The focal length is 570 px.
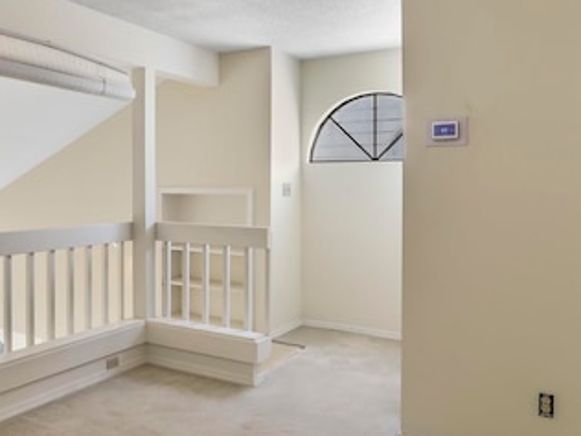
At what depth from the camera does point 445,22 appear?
288 centimetres

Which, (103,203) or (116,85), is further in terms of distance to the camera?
(103,203)

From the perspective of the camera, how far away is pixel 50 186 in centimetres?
559

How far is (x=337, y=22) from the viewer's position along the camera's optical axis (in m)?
3.99

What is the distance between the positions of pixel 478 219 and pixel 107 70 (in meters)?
2.40

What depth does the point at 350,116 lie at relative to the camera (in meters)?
5.19

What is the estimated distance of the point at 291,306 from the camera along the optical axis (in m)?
5.24

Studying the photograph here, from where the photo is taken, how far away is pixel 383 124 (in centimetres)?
509

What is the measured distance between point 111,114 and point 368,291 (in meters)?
2.87

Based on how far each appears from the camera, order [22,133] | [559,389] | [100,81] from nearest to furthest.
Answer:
[559,389]
[100,81]
[22,133]

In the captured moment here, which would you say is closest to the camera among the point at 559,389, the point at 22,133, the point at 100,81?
the point at 559,389

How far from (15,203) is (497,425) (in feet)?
16.1

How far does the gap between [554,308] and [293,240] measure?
108 inches

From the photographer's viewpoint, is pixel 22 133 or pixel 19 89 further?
pixel 22 133

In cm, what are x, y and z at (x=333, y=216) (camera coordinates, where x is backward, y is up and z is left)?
(-525, 2, -34)

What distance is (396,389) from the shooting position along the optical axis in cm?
378

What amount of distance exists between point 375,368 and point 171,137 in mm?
2642

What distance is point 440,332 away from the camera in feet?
9.71

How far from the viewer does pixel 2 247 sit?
2928mm

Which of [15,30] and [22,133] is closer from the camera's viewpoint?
[15,30]

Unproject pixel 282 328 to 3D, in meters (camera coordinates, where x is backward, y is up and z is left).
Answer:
(-5.07, -0.95, 0.11)

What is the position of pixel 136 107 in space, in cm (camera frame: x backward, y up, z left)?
(-390, 79, 110)

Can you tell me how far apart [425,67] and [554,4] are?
56cm
